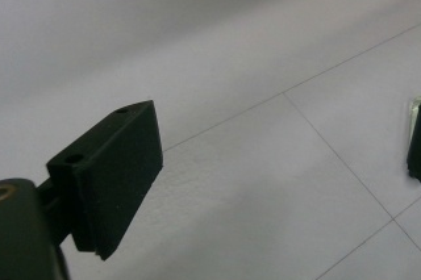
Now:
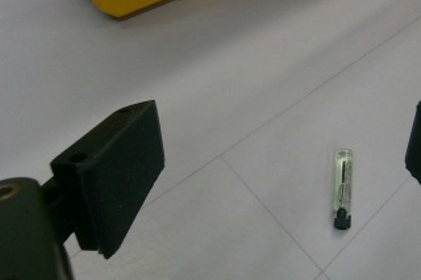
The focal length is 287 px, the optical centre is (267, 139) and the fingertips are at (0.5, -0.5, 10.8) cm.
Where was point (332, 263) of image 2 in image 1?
[405, 212]
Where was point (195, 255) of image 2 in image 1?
[252, 184]
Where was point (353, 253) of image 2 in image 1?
out of view
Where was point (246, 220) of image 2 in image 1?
[309, 156]
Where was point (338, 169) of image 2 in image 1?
[412, 117]
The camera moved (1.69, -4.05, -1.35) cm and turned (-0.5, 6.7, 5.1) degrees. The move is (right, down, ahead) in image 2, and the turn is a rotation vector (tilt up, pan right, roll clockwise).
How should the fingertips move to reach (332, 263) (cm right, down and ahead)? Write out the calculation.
Match in image 1: (405, 212)
Lens distortion: small
Without the rotation = (405, 212) rotated by (0.5, -6.7, -5.1) degrees = (371, 195)
Disparity in y = 195 − 263 = -68 px
Pixels from centre = 195 − 139 = 56 px
Depth = (focal length × move down − pixels from centre × move ahead) ÷ disparity = (287 × (-4.05) − 56 × (-1.35)) ÷ (-68) = (-1162.35 − (-75.6)) ÷ (-68) = -1086.75 ÷ (-68) = 16.0 cm
Right of the camera = (x − centre x) × depth ÷ focal length = (332 − 267) × 16.0 ÷ 287 = 3.6 cm
Down from the camera = (y − centre y) × depth ÷ focal length = (263 − 139) × 16.0 ÷ 287 = 6.9 cm
From the fingertips = (right, down, depth) − fingertips = (3.6, 6.9, 16.0) − (0.5, -0.5, 10.8) = (3.1, 7.4, 5.2) cm
Between the fingers? no
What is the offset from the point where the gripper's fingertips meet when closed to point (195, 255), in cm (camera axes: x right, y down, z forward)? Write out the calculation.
Match in image 1: (252, 184)
Lens distortion: small
Without the rotation = (252, 184) rotated by (0.5, -6.7, -5.1) degrees = (222, 185)
Disparity in y = 185 − 255 = -70 px
Pixels from centre = 185 − 139 = 46 px
Depth = (focal length × move down − pixels from centre × move ahead) ÷ disparity = (287 × (-4.05) − 46 × (-1.35)) ÷ (-70) = (-1162.35 − (-62.1)) ÷ (-70) = -1100.25 ÷ (-70) = 15.7 cm
Right of the camera = (x − centre x) × depth ÷ focal length = (195 − 267) × 15.7 ÷ 287 = -3.9 cm
Down from the camera = (y − centre y) × depth ÷ focal length = (255 − 139) × 15.7 ÷ 287 = 6.3 cm
From the fingertips = (right, down, depth) − fingertips = (-3.9, 6.3, 15.7) − (0.5, -0.5, 10.8) = (-4.4, 6.8, 4.9) cm
Between the fingers? no
